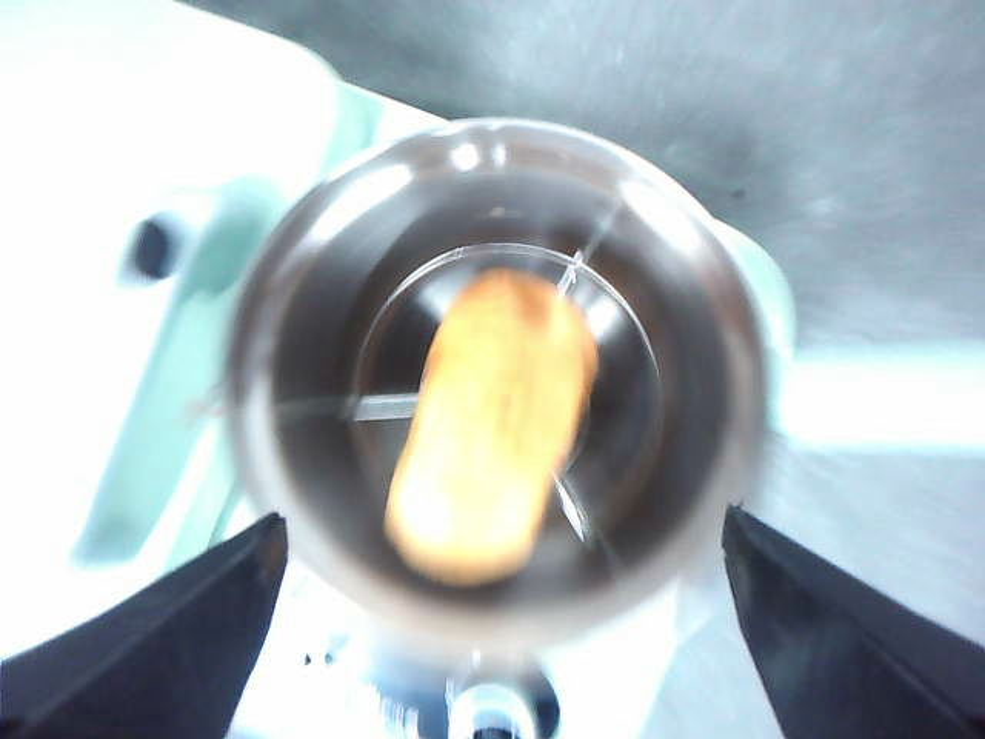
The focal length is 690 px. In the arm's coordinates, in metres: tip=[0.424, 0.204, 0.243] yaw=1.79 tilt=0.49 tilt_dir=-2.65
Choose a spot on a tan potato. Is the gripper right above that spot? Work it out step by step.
Tan potato: at (488, 427)
Where the gripper would land: (542, 497)
Error right in the image ≈ -0.015 m
Error up in the image ≈ 0.020 m
Image right, in the arm's axes = (cos(yaw), sin(yaw)) = (cos(1.79), sin(1.79)) = (-0.217, 0.976)
Image up, in the arm's axes = (-sin(yaw), cos(yaw)) = (-0.976, -0.217)
Move = error right · image right + error up · image up = -0.015 · (-0.217, 0.976) + 0.020 · (-0.976, -0.217) = (-0.016, -0.019) m
Target = tip + move = (0.424, 0.204) + (-0.016, -0.019) = (0.408, 0.185) m
Length of the move = √((-0.016)² + (-0.019)²) = 0.025 m
Lined up (within 0.02 m)? 0.025 ≥ 0.02, so no
